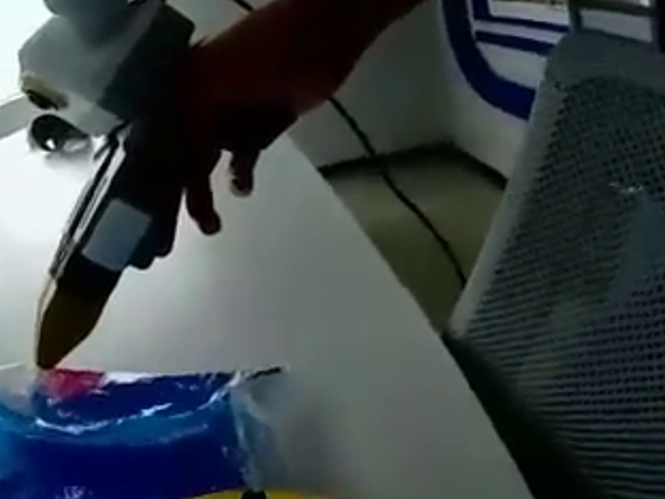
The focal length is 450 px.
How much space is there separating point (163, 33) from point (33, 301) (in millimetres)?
253

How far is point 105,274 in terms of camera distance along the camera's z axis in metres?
0.175

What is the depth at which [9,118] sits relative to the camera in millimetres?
1789

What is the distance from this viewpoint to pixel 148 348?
0.796 ft

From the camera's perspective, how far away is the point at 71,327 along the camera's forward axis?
0.174m

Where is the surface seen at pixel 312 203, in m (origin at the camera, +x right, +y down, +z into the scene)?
(-0.016, -0.039, 0.382)

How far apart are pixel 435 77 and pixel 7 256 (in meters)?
2.244

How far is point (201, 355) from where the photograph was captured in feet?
0.770

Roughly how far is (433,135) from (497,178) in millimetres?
477

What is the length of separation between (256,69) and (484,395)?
194 mm

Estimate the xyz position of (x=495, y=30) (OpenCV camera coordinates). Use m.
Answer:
(0.746, -0.947, 1.719)

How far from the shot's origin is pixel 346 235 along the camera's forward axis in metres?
0.328

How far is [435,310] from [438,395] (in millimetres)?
1207

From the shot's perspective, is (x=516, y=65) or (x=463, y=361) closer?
(x=463, y=361)

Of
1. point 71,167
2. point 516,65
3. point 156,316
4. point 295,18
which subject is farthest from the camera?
point 516,65

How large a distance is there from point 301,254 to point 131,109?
0.546 feet

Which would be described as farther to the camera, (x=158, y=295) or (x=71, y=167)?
(x=71, y=167)

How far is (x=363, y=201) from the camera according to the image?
2.029 metres

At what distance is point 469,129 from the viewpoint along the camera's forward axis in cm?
215.5

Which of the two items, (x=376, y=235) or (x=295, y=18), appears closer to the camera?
(x=295, y=18)

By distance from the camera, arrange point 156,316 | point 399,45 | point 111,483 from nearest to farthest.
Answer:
point 111,483, point 156,316, point 399,45

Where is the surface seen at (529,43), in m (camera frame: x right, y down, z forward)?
(0.814, -0.817, 1.546)

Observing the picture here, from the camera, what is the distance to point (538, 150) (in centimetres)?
18.4
